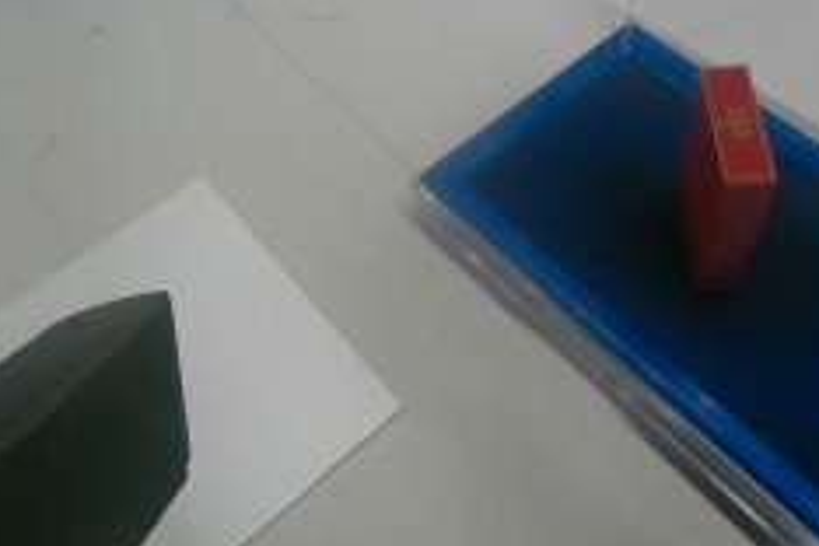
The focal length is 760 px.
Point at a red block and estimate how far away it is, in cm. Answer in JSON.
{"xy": [729, 176], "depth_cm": 14.9}
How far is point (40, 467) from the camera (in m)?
0.064
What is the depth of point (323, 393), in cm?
19.4
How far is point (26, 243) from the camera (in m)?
0.230
